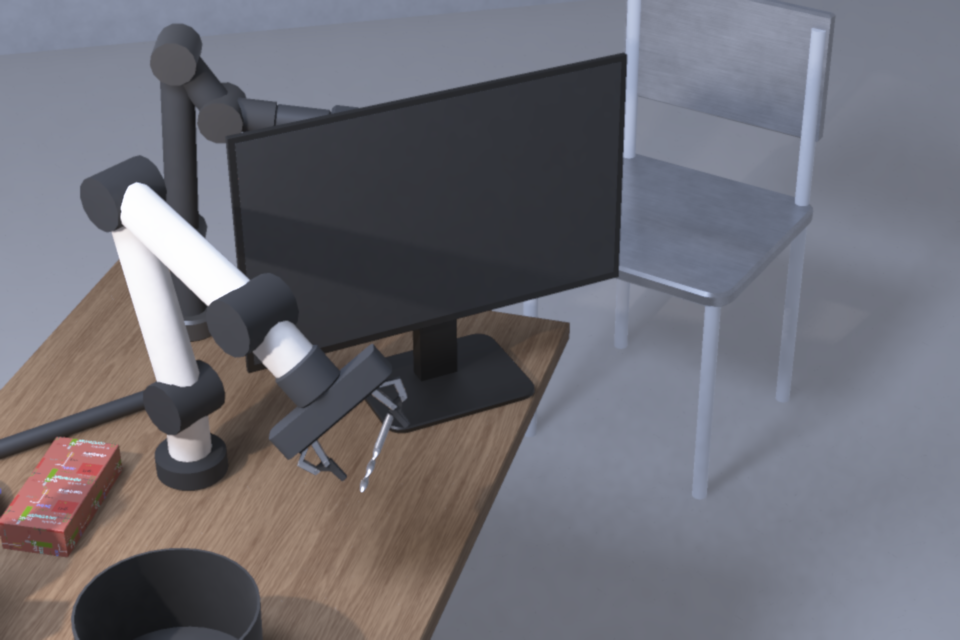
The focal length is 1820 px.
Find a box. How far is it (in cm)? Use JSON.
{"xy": [60, 497], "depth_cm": 221.9}
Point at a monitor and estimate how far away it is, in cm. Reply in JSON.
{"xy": [437, 221], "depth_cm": 234.9}
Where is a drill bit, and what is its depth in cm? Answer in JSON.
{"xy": [377, 449], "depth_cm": 204.8}
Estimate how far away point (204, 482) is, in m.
2.290
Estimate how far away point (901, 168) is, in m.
4.610
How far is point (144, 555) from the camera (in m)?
2.014
